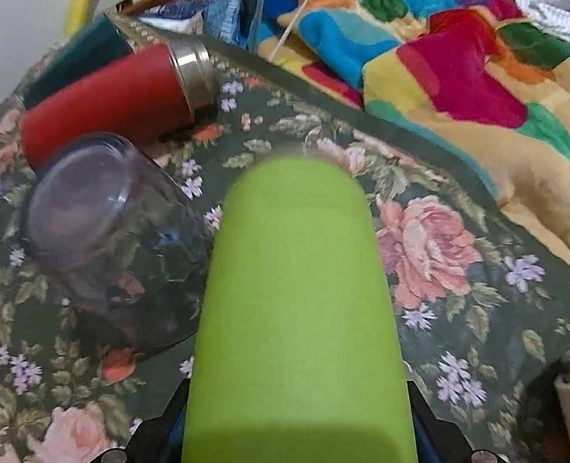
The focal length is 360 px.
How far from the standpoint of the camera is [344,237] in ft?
0.348

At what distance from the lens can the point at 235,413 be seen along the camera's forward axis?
7.0cm

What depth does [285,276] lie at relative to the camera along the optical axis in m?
0.093

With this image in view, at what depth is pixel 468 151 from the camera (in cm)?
30.7

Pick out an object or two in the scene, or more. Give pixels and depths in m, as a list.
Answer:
- green cup (298,379): 0.073 m

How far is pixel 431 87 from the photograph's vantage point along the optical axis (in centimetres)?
34.3

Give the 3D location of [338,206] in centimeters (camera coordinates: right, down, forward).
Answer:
(1.7, -0.8, 11.5)

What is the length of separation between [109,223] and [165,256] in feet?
0.094

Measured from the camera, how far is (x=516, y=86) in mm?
376

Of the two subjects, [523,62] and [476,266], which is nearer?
[476,266]

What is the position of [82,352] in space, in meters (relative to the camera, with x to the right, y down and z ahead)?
(-0.109, 0.060, 0.163)

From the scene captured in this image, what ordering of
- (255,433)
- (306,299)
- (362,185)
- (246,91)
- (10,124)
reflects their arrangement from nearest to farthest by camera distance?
(255,433) → (306,299) → (362,185) → (246,91) → (10,124)

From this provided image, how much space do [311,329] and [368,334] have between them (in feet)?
0.049

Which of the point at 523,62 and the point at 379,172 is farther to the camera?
the point at 523,62

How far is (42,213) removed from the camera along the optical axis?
4.25 inches

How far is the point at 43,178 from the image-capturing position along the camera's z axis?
0.378 feet

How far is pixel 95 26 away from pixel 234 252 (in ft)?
0.712

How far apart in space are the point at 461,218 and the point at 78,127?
0.730 ft
